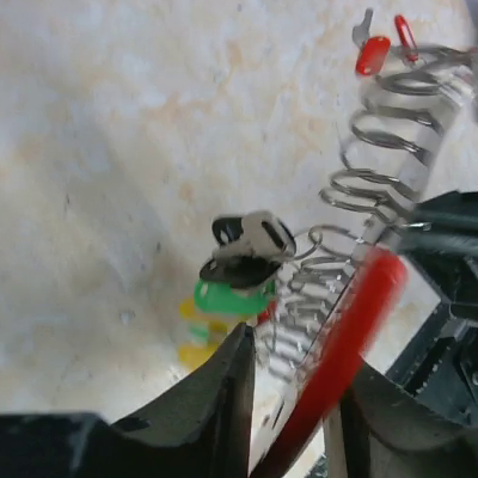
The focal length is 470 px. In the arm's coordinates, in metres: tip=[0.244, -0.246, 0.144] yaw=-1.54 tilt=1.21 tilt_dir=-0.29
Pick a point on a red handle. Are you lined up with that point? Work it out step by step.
Red handle: pixel (334, 347)
Spot straight below the gripper: (130, 353)
Offset right in the picture ≈ -0.028 m, after correcting for the viewing angle (in raw pixels, the point is right of the landing spot)
Offset up in the picture ≈ -0.007 m
Picture right, in the arm's axes = (cos(yaw), sin(yaw)) = (cos(-1.54), sin(-1.54)) = (0.031, -1.000)
Picture up, in the arm's axes = (-sin(yaw), cos(yaw)) = (1.000, 0.031)
Move = offset right * picture right + offset up * picture up = -0.028 * (0.031, -1.000) + (-0.007) * (1.000, 0.031) = (-0.008, 0.028) m
Goal = tip + move = (0.244, -0.246) + (-0.008, 0.028) = (0.236, -0.218) m
Length of the move = sqrt((-0.008)^2 + 0.028^2) = 0.029 m
Lined up (within 0.02 m)? 0.029 >= 0.02, so no
